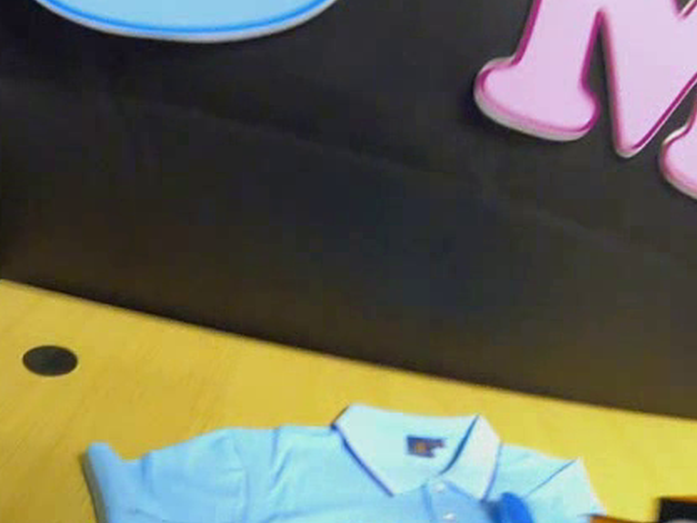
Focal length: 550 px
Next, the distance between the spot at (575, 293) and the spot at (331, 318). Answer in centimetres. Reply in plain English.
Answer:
The straight-line distance between the spot at (575, 293) and the spot at (331, 318) is 25.4 cm.
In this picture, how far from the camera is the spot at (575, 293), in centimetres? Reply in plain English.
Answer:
The depth of the spot at (575, 293) is 51.7 cm.
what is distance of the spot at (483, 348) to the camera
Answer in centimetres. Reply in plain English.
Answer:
From where the picture was taken, the spot at (483, 348) is about 56.1 cm away.
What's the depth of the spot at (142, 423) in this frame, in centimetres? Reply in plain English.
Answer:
The spot at (142, 423) sits 39.9 cm from the camera.
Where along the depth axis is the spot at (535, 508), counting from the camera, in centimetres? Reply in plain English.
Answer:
In this image, the depth of the spot at (535, 508) is roughly 41.1 cm.
